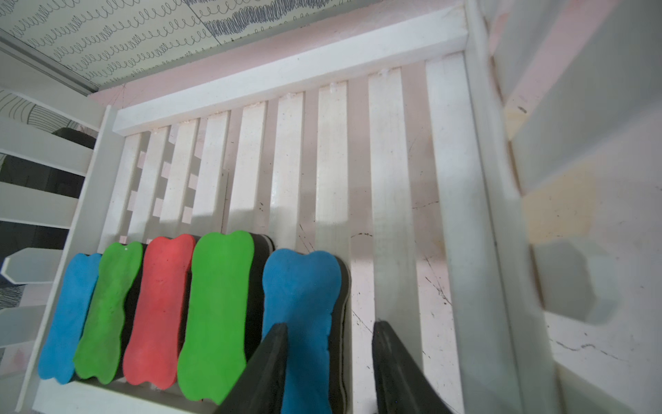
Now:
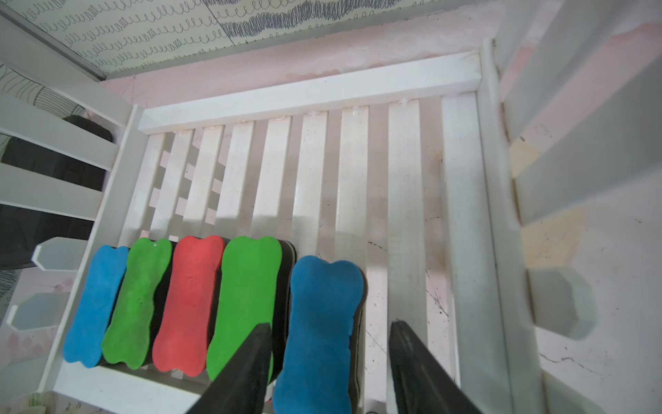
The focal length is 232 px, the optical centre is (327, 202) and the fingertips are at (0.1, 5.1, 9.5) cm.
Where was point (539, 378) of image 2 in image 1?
[552, 373]
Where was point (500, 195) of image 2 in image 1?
[495, 162]
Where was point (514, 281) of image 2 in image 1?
[517, 260]
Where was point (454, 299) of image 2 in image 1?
[450, 286]
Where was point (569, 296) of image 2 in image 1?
[583, 270]
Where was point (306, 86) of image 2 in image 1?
[278, 65]
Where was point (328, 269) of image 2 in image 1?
[303, 262]
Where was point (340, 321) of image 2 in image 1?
[316, 319]
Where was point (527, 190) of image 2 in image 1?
[524, 151]
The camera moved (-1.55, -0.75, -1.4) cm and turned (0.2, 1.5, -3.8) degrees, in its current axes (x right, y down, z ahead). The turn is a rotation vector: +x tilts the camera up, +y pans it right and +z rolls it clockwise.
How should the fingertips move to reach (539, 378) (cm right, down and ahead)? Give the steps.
Match in image 1: (552, 373)
Lens distortion: small, but non-square pixels can throw off triangulation
Depth by eye ≈ 8.7 cm
Right of the camera ≈ 8.0 cm
Down from the camera ≈ 6.2 cm
Offset = (right, down, depth) − fingertips = (8.0, 6.2, 8.7) − (0.1, 5.1, 9.5) = (7.9, 1.1, -0.8) cm
Is that point where the fingertips would close? no
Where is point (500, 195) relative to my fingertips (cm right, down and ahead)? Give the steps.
Match in image 1: (495, 162)
Lens distortion: small, but non-square pixels can throw off triangulation
Depth by eye ≈ 11.1 cm
Right of the camera = (x − centre x) × depth ÷ focal length = (500 − 327) × 11.1 ÷ 232 = 8.3 cm
Down from the camera = (y − centre y) × depth ÷ focal length = (195 − 202) × 11.1 ÷ 232 = -0.3 cm
Offset = (right, down, depth) − fingertips = (8.3, -0.3, 11.1) − (0.1, 5.1, 9.5) = (8.2, -5.4, 1.6) cm
Is that point where the fingertips would close? no
